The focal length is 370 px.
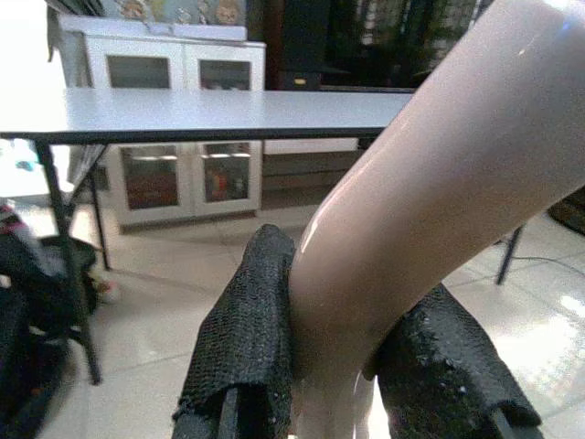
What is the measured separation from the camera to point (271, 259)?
0.071 metres

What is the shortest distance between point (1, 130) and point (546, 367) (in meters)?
1.423

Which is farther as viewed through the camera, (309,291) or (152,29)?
(152,29)

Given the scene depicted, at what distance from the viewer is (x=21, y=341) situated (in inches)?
32.54

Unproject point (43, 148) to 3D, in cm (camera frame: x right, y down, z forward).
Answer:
(-47.7, -12.7, 70.3)

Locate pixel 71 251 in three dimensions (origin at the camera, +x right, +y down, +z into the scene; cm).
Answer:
(-47.6, 7.9, 79.2)

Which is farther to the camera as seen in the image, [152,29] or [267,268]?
[152,29]

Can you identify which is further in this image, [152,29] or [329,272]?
[152,29]

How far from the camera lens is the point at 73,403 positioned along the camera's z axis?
2.849 feet

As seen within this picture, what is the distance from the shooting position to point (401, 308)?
0.061 metres

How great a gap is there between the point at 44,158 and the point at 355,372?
82.0 centimetres

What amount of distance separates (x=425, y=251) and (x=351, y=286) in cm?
1.3

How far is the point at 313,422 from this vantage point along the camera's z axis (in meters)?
0.078

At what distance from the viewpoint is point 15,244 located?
0.950 metres

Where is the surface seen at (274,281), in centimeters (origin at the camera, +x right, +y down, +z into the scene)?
(-0.3, 1.2, 6.4)

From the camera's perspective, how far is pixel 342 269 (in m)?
0.060

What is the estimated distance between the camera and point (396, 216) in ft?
0.182

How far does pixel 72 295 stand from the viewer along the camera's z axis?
817 millimetres

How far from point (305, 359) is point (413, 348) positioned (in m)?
0.021

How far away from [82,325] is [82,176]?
13.47 inches
